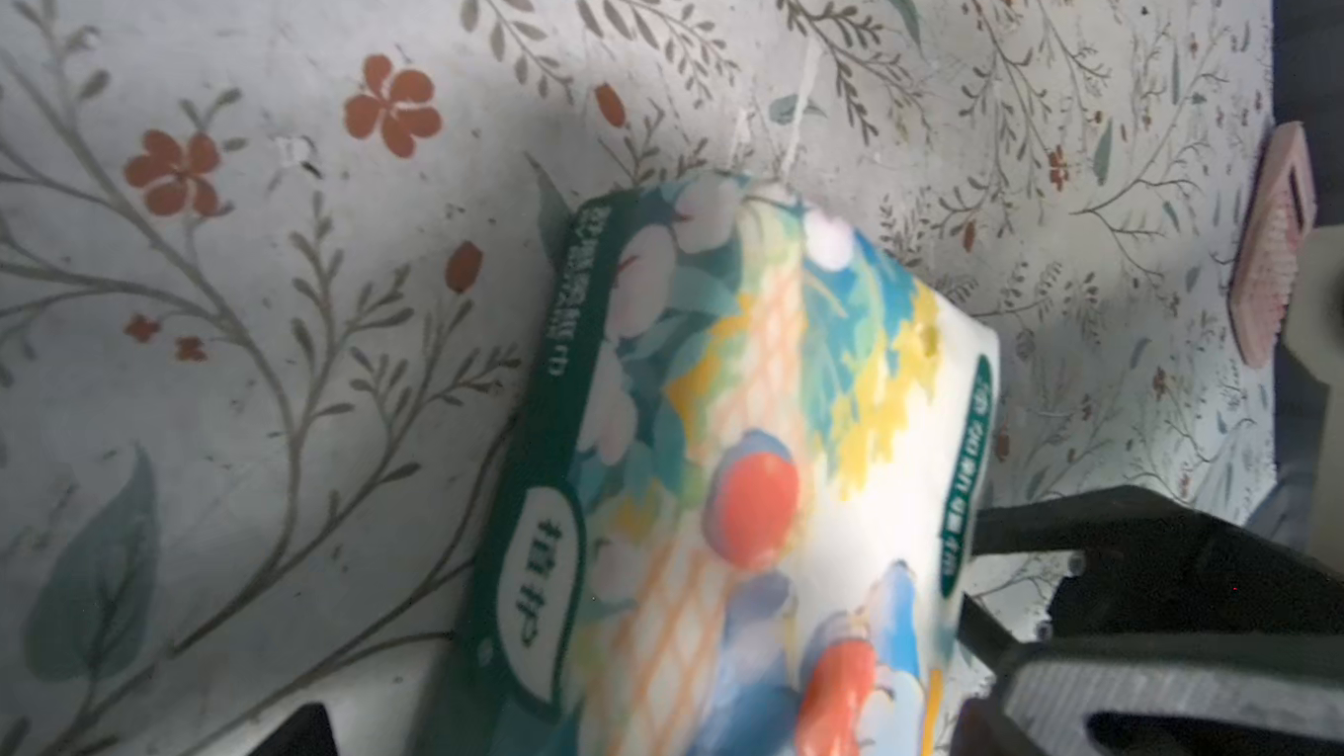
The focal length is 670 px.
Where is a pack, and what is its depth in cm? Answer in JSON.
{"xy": [717, 526], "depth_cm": 9.8}
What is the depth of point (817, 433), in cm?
10.5
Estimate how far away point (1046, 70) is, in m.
0.273
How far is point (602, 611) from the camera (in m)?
0.099
